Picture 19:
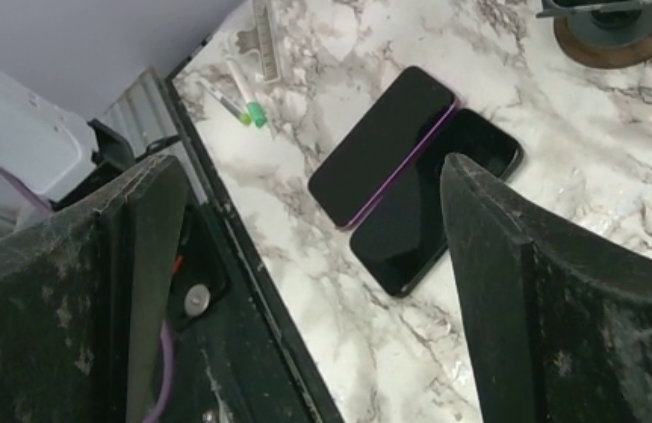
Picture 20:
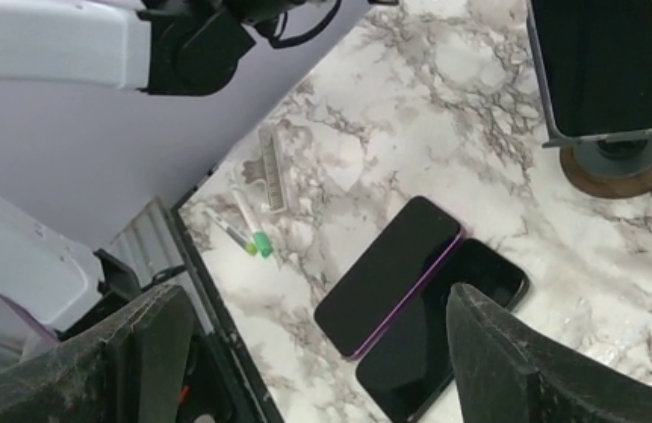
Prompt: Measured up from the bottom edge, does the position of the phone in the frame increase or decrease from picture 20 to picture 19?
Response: increase

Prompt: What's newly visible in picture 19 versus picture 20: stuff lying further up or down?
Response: down

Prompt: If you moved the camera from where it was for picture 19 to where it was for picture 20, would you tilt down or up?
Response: up

